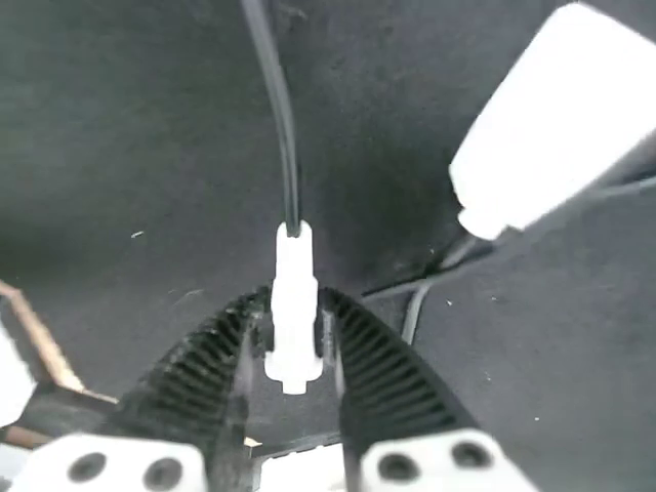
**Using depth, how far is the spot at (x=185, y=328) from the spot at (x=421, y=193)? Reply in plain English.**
10.3 cm

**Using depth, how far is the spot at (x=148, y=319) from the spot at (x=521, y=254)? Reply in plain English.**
13.5 cm

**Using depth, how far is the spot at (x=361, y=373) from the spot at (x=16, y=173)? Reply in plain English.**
11.3 cm

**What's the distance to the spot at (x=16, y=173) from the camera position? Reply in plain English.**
13.5 cm.

